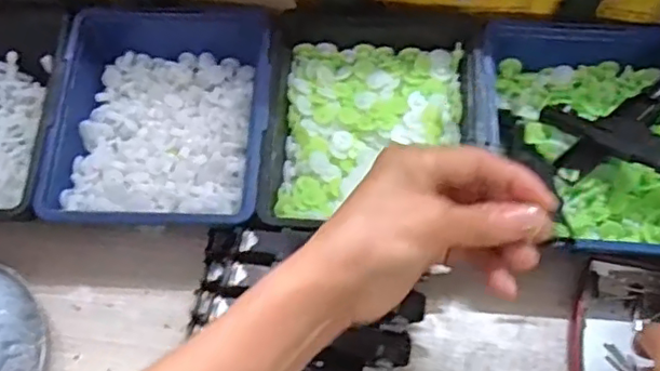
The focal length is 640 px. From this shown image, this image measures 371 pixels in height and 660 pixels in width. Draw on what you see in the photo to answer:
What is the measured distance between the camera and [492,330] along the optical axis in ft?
1.378

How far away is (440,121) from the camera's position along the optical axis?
448mm

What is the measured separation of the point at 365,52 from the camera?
1.552 ft

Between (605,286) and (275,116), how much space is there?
250 millimetres

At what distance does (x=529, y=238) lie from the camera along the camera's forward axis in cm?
30.0

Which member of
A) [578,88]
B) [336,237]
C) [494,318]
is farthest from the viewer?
[578,88]

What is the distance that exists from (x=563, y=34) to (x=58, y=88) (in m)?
0.361

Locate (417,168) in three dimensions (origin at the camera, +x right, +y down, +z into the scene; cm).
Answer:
(4.1, -0.8, 29.9)

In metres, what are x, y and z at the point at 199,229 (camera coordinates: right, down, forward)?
(-0.092, 0.031, 0.445)

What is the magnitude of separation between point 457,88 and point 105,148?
253mm

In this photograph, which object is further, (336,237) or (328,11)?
(328,11)

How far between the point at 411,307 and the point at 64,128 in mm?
263

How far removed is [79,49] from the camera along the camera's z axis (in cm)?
45.9

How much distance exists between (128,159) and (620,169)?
0.341m

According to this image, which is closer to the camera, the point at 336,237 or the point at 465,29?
the point at 336,237

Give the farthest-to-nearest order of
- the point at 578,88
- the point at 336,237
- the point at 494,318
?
the point at 578,88 > the point at 494,318 > the point at 336,237

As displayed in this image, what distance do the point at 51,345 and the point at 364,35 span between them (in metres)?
0.310

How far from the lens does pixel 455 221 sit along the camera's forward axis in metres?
0.288

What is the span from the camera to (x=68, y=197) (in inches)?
16.68

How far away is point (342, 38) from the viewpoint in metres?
0.483

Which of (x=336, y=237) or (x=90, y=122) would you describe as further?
(x=90, y=122)

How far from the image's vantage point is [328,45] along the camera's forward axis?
0.474 meters

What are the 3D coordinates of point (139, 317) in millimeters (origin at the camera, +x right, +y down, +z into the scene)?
(-131, 91, 434)
